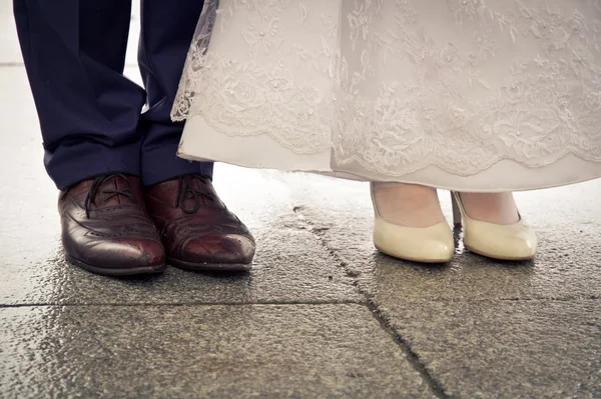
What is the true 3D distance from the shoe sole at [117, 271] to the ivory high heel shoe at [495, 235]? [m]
0.45 m
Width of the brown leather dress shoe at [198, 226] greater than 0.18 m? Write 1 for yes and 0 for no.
0
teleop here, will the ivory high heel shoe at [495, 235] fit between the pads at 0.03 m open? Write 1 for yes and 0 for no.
0
